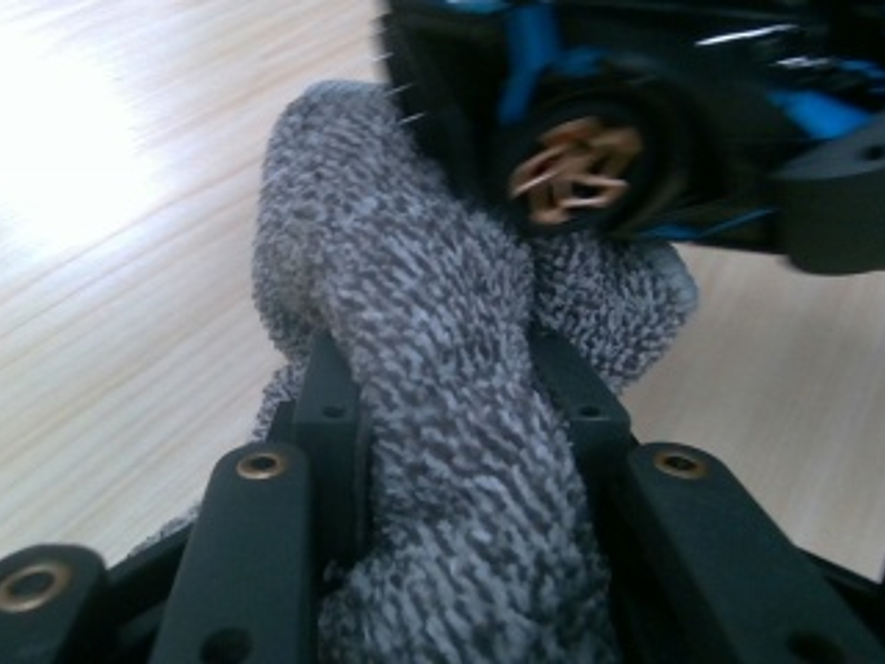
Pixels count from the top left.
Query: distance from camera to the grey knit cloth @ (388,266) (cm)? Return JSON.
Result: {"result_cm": 8.0}
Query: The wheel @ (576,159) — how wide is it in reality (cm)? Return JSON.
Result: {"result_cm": 2.3}
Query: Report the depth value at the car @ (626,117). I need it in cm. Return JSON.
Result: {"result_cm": 8.0}
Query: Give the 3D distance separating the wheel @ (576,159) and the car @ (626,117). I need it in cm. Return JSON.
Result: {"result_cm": 0.8}
